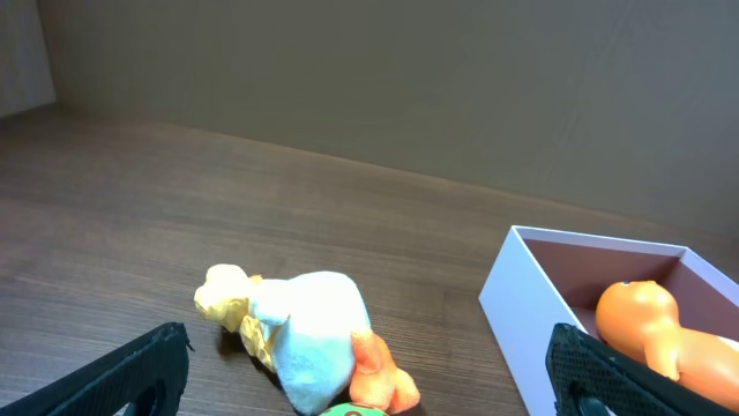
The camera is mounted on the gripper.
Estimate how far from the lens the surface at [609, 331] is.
I'd estimate 34.3 cm.

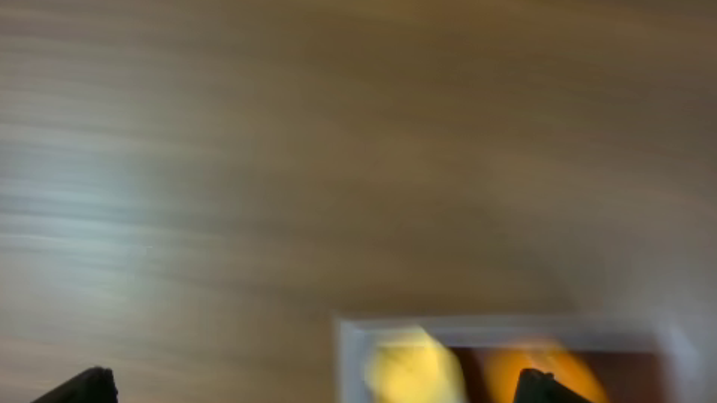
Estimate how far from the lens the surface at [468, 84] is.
I'd estimate 40.3 cm.

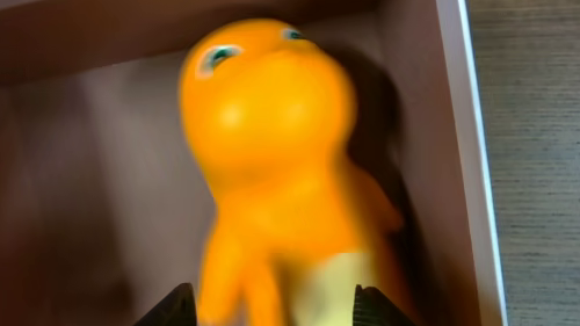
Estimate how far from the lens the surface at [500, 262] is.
I'd estimate 18.3 cm.

